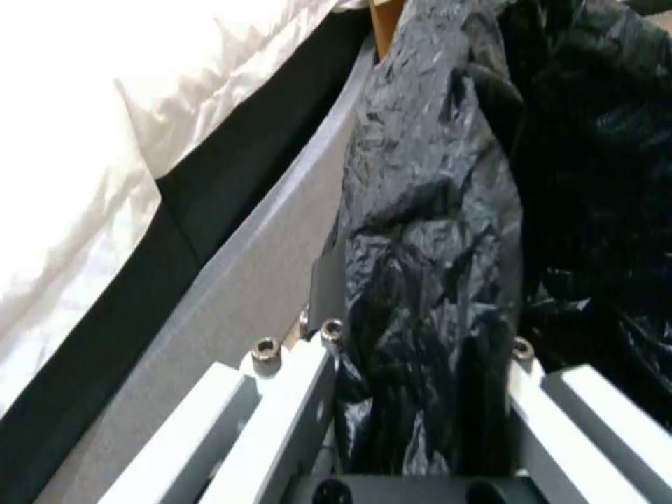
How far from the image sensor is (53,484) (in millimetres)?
375

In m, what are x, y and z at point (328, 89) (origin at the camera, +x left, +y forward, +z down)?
(0.015, 0.787, -0.280)

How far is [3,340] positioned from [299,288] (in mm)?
433

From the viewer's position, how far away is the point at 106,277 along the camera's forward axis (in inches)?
14.18

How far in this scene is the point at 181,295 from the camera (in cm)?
50.1

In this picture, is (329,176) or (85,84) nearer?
(85,84)

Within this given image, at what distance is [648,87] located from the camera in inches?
5.89

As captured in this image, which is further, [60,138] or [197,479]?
[60,138]

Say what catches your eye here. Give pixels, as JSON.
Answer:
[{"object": "crinkly black bag", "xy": [435, 210]}]

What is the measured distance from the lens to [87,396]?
0.399 metres

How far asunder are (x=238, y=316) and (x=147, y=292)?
0.472ft

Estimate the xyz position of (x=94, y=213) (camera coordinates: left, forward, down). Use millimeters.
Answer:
(241, 337, -28)

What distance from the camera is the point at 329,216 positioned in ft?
2.370

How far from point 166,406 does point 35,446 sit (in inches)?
5.71

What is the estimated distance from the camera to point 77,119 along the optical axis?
31.8cm

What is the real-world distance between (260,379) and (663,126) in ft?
0.633

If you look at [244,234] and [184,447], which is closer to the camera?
[184,447]

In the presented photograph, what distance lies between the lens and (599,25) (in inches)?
5.77
